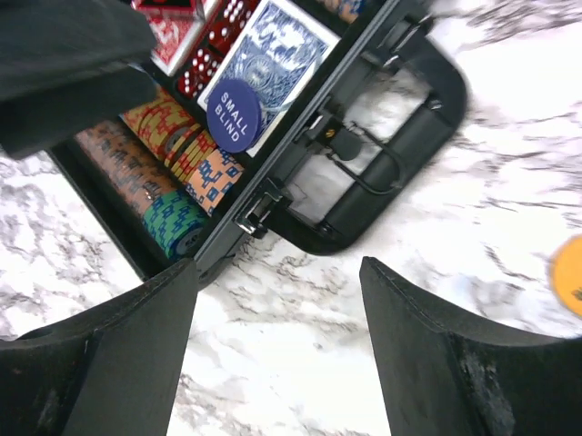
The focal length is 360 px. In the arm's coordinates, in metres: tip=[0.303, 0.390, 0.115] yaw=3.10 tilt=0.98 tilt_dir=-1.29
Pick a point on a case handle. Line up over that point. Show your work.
Case handle: pixel (391, 173)
Going straight down, the gripper lands at: (342, 254)
Gap right in the image ≈ 0.033 m
Gap up in the image ≈ 0.047 m
Image right, in the arm's axes = (cos(yaw), sin(yaw)) = (cos(3.10), sin(3.10)) = (-0.999, 0.042)
Image up, in the arm's axes = (-sin(yaw), cos(yaw)) = (-0.042, -0.999)
Move = gap right * image right + gap up * image up = 0.033 * (-0.999, 0.042) + 0.047 * (-0.042, -0.999) = (-0.035, -0.046) m
Goal = tip + move = (0.303, 0.390) + (-0.035, -0.046) = (0.268, 0.344) m
Distance to move = sqrt((-0.035)^2 + (-0.046)^2) = 0.058 m
Lined up to begin with (within 0.02 m)? 0.058 >= 0.02, so no
